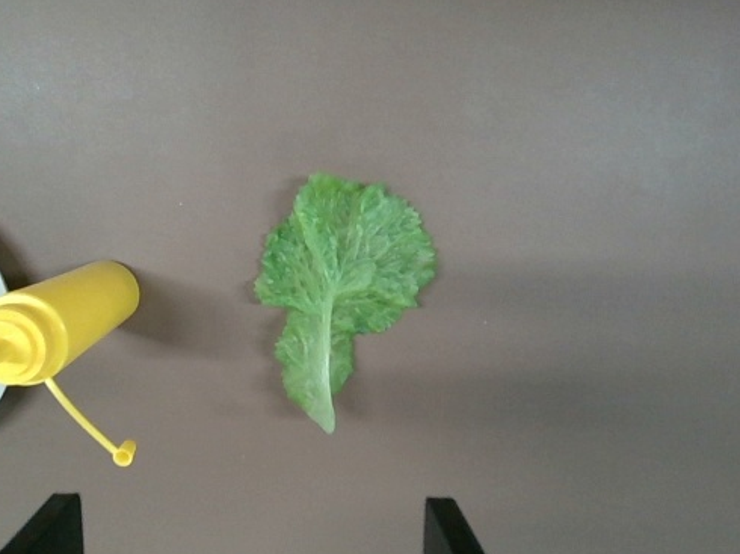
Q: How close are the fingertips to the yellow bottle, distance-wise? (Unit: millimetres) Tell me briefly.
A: Distance is 167 millimetres.
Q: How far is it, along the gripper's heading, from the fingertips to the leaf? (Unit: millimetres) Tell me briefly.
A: Still 245 millimetres.
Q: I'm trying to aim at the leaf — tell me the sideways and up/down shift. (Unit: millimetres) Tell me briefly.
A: Move the gripper 48 millimetres to the right and 57 millimetres up.
